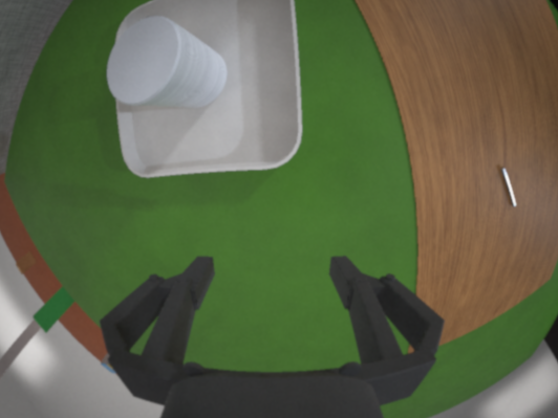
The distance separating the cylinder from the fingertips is 11.7 centimetres.
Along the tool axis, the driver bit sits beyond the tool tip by 2.7 centimetres.
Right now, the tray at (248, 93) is 12.0 centimetres from the gripper tips.
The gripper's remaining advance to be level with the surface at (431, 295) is 6.0 centimetres.
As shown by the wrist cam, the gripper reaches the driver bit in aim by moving up.
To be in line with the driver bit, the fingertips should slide 24.4 centimetres to the right.
